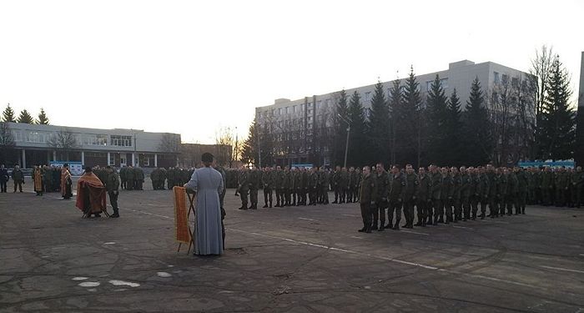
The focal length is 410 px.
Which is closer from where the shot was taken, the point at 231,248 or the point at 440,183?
the point at 231,248

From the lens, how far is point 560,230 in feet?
44.0

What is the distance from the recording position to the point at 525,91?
139ft

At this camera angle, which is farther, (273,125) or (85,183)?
(273,125)

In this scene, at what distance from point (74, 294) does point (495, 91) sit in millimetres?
51357

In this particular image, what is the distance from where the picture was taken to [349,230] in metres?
12.6

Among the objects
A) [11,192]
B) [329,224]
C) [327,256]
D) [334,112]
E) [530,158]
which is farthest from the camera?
[334,112]

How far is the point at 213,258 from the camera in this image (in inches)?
330

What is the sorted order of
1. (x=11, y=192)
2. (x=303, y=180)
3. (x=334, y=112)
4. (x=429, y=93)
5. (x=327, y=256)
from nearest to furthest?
(x=327, y=256) < (x=303, y=180) < (x=11, y=192) < (x=429, y=93) < (x=334, y=112)

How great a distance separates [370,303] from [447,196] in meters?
10.3

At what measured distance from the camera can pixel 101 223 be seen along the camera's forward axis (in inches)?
543

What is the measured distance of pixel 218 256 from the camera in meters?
8.52

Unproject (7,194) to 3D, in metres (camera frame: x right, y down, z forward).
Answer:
(-19.61, 2.59, 28.17)

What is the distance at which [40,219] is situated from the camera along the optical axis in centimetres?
1438

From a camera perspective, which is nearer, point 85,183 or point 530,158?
point 85,183

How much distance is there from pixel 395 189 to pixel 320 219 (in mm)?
3634

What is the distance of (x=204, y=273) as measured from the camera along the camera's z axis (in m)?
7.13

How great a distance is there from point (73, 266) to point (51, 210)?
39.1ft

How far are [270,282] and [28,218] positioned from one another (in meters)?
12.4

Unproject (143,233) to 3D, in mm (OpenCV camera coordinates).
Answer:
(-4242, 2186, 11625)

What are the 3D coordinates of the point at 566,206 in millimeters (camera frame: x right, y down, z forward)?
(15344, 2794, 22781)

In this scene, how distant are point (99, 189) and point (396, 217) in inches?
438

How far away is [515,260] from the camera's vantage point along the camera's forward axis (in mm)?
8672
